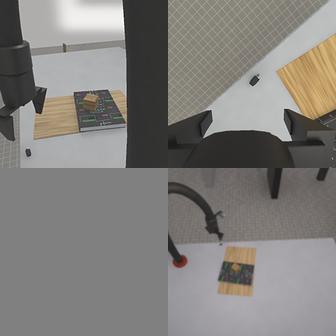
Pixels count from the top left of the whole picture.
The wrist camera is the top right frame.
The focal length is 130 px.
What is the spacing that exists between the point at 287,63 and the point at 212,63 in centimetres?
106.1

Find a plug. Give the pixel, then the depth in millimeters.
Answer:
[254, 79], 238 millimeters

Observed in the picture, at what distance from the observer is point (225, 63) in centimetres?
118.7

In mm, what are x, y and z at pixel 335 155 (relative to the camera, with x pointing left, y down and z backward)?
(-179, 152, -259)

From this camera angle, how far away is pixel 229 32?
111.9 centimetres

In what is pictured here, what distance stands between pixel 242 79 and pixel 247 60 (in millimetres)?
948

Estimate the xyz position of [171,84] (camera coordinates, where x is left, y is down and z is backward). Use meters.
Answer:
(0.771, 0.008, -1.260)

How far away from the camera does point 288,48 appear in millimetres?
229

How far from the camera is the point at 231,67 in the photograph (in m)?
1.19

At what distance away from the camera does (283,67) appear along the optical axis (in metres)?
0.23

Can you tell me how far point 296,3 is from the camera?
103.7 cm

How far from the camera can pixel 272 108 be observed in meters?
0.26

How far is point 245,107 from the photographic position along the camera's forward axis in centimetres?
26.1

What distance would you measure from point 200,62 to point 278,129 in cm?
110.9
